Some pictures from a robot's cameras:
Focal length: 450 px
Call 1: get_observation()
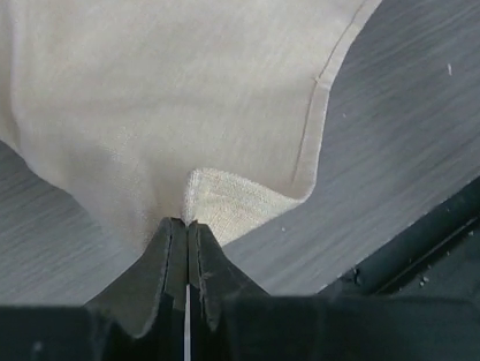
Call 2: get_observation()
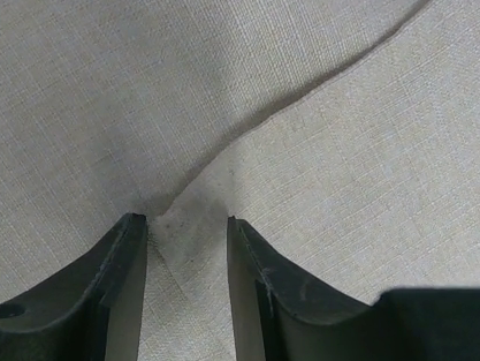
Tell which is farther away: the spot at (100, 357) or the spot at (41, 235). spot at (41, 235)
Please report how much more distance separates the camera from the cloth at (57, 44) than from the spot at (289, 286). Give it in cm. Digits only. 4.0
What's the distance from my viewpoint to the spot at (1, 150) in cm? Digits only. 13.3
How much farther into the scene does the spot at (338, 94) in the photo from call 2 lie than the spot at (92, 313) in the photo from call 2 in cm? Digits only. 8.2
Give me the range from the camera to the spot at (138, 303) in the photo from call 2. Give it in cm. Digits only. 11.4
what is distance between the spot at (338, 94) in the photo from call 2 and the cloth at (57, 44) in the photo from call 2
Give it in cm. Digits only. 9.2
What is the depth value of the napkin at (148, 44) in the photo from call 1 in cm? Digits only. 25.5
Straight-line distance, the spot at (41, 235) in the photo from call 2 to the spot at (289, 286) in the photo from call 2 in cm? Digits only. 9.2
